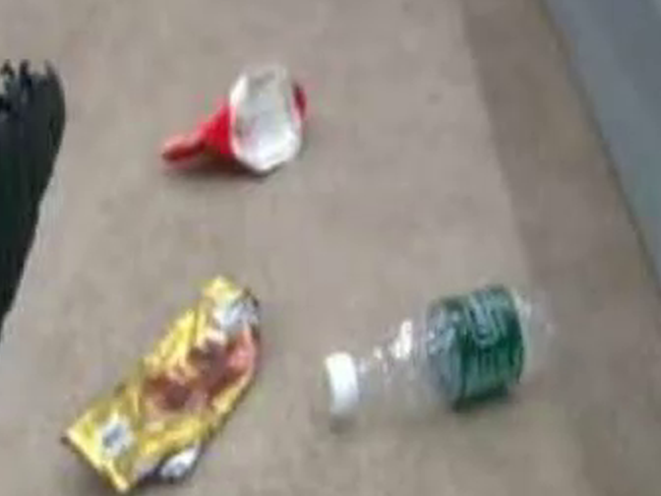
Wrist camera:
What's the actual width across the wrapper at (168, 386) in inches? 2.9 inches
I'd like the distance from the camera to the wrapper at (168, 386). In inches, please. 28.2 inches
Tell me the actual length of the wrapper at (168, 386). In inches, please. 6.6 inches
